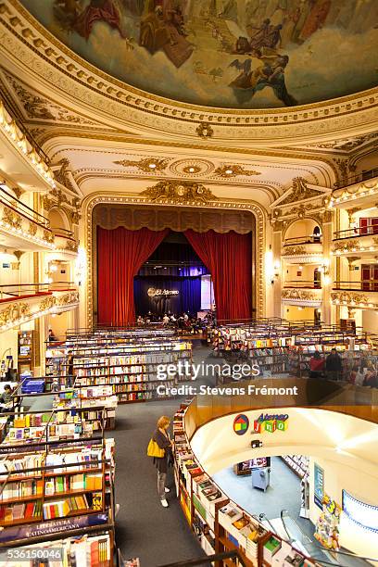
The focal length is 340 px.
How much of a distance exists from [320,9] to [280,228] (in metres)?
7.29

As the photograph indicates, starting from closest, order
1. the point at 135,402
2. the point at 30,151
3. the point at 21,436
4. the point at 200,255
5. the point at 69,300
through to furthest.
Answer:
1. the point at 21,436
2. the point at 30,151
3. the point at 135,402
4. the point at 69,300
5. the point at 200,255

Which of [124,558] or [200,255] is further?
[200,255]

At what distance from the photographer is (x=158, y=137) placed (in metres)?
9.61

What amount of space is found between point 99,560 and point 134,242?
1223 cm

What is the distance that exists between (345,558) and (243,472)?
7058 mm

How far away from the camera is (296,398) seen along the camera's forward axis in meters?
8.27

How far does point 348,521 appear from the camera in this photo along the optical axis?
9.01 metres

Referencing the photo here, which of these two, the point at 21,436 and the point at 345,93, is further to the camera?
the point at 345,93

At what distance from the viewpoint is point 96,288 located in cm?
1362

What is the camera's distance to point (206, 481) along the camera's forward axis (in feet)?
12.1

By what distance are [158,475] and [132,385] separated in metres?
3.45

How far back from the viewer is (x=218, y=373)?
825cm

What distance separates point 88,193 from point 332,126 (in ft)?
28.3

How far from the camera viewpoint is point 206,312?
750 inches

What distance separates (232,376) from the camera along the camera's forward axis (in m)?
7.94

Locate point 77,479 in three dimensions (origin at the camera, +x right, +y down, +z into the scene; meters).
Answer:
(-1.22, 2.13, 3.75)

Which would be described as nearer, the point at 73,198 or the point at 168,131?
the point at 168,131

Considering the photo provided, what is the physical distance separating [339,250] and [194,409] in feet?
24.9

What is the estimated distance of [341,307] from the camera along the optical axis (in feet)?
38.8

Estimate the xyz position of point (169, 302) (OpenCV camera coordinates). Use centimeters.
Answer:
(-107, 102, 1858)

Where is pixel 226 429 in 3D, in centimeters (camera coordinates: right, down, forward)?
(82, 320, 755)

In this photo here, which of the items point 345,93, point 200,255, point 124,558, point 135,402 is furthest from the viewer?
point 200,255
